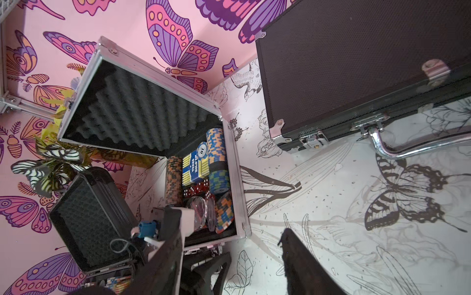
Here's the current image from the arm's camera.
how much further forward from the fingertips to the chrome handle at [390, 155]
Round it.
about 9 cm
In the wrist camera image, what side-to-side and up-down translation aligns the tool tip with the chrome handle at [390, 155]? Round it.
right by 17 cm and up by 0 cm
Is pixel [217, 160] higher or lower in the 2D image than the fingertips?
higher
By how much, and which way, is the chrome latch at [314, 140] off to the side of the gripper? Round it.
right by 10 cm
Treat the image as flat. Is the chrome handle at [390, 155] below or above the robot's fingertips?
above
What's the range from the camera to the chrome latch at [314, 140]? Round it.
about 20 cm
